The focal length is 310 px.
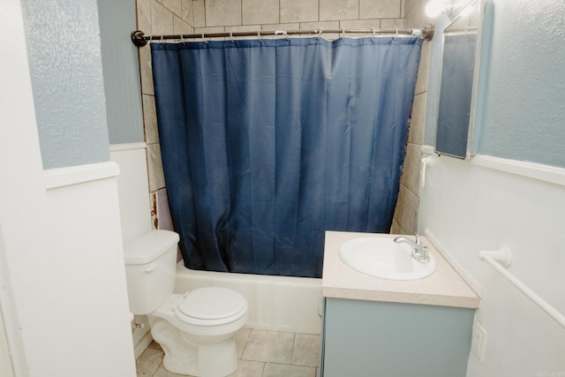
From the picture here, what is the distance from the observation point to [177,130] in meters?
1.99

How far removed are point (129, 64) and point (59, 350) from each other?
5.04 ft

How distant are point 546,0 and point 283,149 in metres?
1.36

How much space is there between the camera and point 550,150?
0.73m

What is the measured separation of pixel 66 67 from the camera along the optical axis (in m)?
0.78

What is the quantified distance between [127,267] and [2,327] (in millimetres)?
945

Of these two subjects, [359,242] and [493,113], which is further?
[359,242]

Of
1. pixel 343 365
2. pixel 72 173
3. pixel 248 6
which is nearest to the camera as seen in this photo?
pixel 72 173

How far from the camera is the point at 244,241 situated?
2111 millimetres

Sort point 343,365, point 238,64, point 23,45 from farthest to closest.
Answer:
point 238,64
point 343,365
point 23,45

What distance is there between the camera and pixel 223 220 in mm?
2094

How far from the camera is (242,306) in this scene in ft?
5.60

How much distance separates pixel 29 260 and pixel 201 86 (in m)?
1.45

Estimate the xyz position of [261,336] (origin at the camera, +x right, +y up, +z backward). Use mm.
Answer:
(-138, -989, -2064)

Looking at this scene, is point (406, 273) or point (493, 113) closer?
point (493, 113)

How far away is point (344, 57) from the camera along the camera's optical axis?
179 cm

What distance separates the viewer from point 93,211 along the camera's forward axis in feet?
2.88

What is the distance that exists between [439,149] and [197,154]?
1402 mm

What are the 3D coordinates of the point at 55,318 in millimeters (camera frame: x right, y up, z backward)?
(-563, -322, -767)

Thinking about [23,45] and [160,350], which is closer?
[23,45]

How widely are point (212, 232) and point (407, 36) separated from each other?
1674 mm

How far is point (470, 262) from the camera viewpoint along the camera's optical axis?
1.13 metres

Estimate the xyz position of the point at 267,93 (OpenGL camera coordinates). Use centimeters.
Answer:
(-9, 58, -187)
